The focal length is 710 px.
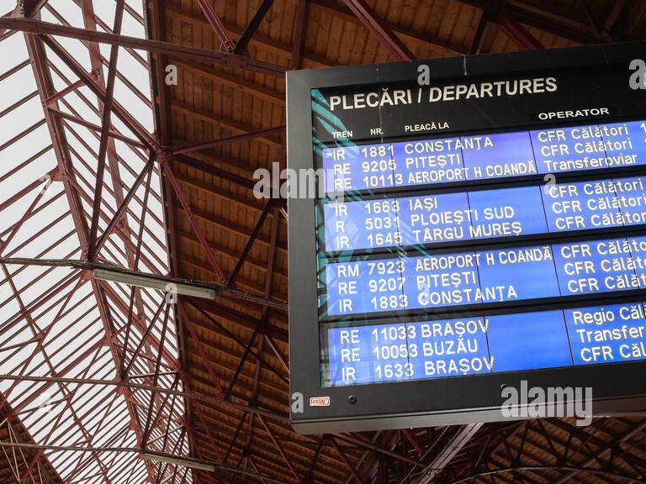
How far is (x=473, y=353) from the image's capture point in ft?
14.8

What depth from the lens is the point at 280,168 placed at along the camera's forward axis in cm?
1473

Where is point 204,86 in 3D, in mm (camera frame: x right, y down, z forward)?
(-2263, -2987, 13523)

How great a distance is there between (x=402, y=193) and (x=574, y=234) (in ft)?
4.00

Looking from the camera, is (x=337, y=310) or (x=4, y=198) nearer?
(x=337, y=310)

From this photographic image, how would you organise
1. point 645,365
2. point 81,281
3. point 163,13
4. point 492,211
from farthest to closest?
point 81,281 > point 163,13 > point 492,211 > point 645,365

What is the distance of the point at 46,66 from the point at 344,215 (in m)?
12.1

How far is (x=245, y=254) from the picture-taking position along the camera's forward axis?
13748 mm

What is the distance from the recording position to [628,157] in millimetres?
5329

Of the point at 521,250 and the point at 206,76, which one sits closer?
the point at 521,250

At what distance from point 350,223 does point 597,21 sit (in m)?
5.50

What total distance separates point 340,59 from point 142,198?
815 cm

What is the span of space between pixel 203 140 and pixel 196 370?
13.0m

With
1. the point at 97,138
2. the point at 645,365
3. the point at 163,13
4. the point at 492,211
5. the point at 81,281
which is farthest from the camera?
the point at 81,281

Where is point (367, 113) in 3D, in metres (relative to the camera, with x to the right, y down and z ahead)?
(0.35, -1.02, 5.61)

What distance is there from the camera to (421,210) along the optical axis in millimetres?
5172

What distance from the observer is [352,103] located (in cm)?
567

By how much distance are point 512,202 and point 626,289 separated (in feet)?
3.18

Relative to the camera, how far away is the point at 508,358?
4.48 m

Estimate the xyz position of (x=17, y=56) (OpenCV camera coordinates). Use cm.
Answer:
(-639, -388, 1463)

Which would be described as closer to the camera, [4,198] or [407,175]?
[407,175]

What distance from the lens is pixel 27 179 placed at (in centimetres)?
1793

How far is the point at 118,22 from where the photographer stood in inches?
387
